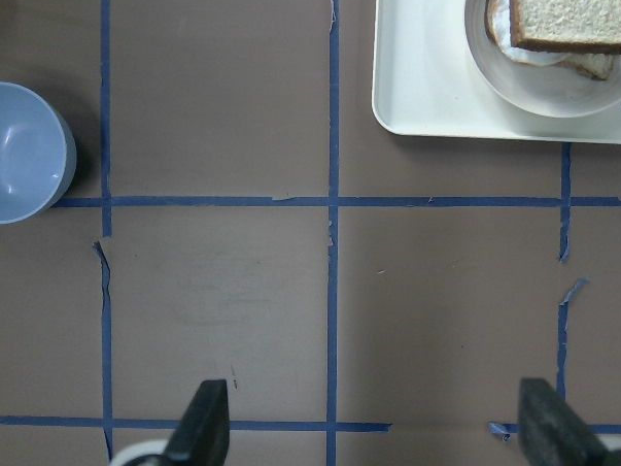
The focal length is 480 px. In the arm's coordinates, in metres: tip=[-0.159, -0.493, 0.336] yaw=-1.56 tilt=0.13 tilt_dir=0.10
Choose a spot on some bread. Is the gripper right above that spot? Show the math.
Bread: pixel (568, 6)
Going straight down, the gripper lands at: (351, 280)
Offset right in the image ≈ 0.193 m
Offset up in the image ≈ 0.243 m
Image right, in the arm's axes = (cos(yaw), sin(yaw)) = (cos(-1.56), sin(-1.56)) = (0.011, -1.000)
Image up, in the arm's axes = (-sin(yaw), cos(yaw)) = (1.000, 0.011)
Move = offset right × image right + offset up × image up = 0.193 × (0.011, -1.000) + 0.243 × (1.000, 0.011) = (0.245, -0.190) m
Goal = tip + move = (-0.159, -0.493) + (0.245, -0.190) = (0.086, -0.683) m
Distance to move = √(0.245² + (-0.190)²) = 0.310 m
Lined up (within 0.02 m)? 0.310 ≥ 0.02, so no
